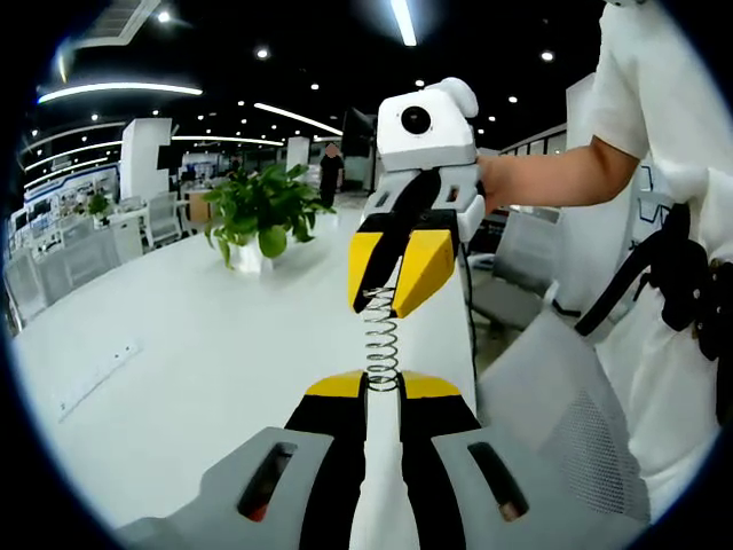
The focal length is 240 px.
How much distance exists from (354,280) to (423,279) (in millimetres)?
36

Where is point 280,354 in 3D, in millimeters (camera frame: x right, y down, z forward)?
(-158, 141, 357)

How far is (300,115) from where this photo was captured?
193.11 inches

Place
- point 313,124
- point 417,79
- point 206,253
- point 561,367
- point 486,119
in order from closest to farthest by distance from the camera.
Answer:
point 561,367
point 206,253
point 417,79
point 486,119
point 313,124

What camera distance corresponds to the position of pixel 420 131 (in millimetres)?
158

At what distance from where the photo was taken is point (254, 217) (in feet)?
1.70

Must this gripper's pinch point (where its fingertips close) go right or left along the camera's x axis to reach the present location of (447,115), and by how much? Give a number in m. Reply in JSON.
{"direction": "right", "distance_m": 0.047}

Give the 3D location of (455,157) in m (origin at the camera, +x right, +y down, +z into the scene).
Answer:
(0.059, -0.084, 0.164)

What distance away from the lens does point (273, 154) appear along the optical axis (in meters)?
5.41

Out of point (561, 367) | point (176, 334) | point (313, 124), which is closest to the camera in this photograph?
point (561, 367)

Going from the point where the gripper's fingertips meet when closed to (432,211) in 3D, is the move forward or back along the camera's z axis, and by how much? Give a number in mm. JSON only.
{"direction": "forward", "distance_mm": 27}

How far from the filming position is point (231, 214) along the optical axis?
51.3 centimetres

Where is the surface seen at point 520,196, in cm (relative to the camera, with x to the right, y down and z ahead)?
(17.0, -8.5, 24.3)

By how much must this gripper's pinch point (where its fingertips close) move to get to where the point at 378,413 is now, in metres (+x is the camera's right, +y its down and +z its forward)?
(-0.001, 0.129, 0.160)

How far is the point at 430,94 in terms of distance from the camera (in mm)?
143

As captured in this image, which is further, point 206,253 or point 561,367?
point 206,253

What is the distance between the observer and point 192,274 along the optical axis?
57.0cm

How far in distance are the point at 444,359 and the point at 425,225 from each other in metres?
0.32

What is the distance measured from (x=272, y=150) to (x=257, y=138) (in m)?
0.58

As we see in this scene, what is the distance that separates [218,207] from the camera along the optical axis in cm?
57.1

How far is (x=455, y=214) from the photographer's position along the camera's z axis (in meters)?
0.14

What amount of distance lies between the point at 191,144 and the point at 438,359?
270.36 inches

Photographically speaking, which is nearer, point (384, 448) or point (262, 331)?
point (384, 448)

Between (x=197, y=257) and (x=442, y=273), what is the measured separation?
0.88 m

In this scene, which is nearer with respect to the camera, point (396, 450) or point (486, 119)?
point (396, 450)

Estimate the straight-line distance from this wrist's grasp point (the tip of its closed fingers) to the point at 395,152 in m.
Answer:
0.16

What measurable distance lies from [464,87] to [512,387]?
0.35 metres
